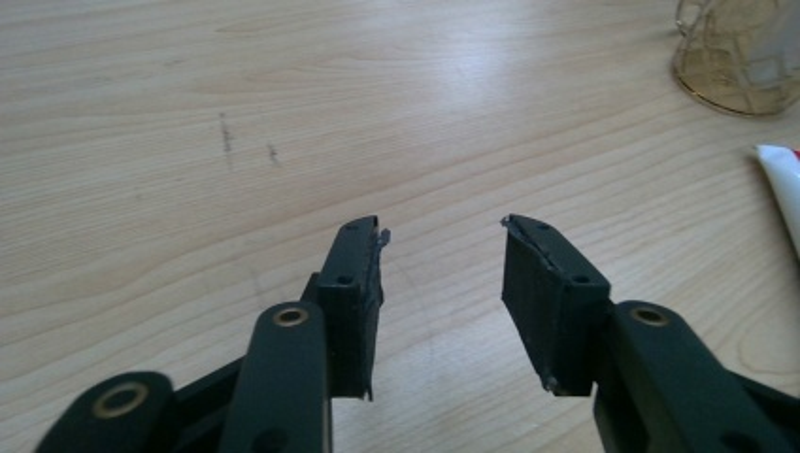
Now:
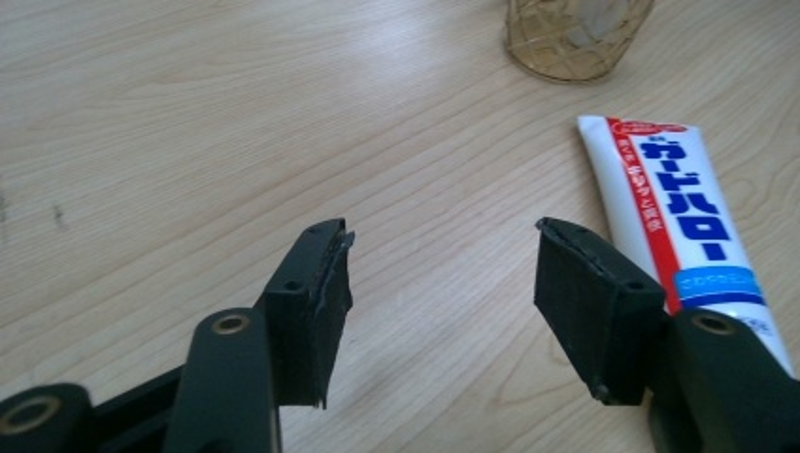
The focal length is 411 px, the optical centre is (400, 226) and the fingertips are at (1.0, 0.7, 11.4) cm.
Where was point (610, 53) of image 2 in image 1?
[791, 92]
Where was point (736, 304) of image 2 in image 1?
out of view
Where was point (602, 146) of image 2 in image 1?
[788, 174]
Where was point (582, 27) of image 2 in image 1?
[774, 61]
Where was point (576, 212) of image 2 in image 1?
[755, 233]
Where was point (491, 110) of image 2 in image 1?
[662, 128]
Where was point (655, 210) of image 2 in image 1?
out of view
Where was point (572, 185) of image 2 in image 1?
[751, 208]
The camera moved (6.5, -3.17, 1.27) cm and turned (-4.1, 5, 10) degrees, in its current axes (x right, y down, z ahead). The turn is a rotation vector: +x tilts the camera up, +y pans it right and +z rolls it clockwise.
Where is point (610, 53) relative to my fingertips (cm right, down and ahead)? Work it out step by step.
Match in image 1: (791, 92)
Lens distortion: small
Without the rotation = (791, 92) rotated by (4.1, -5, -10) degrees = (709, 9)
Disparity in x = 709 − 610 = 99 px
Pixels from centre = 709 − 400 = 309 px
Depth = (focal length × move right − pixels from centre × move ahead) ÷ disparity = (411 × 6.5 − 309 × 1.27) ÷ 99 = (2671.5 − 392.43) ÷ 99 = 2279.07 ÷ 99 = 23.0 cm
Right of the camera ≈ 11.9 cm
Down from the camera ≈ -9.8 cm
From the fingertips = (right, down, depth) − fingertips = (11.9, -9.8, 23.0) − (1.0, 0.7, 11.4) = (10.9, -10.5, 11.6) cm
Is that point where the fingertips would close? no
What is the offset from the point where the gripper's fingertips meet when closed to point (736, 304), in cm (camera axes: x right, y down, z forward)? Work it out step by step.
Match in image 1: out of view, so can't triangulate
Estimated depth ≈ 13.0 cm
Right of the camera ≈ 10.8 cm
Down from the camera ≈ 2.5 cm
From the fingertips = (right, down, depth) − fingertips = (10.8, 2.5, 13.0) − (1.0, 0.7, 11.4) = (9.8, 1.8, 1.6) cm
Is that point where the fingertips would close? no
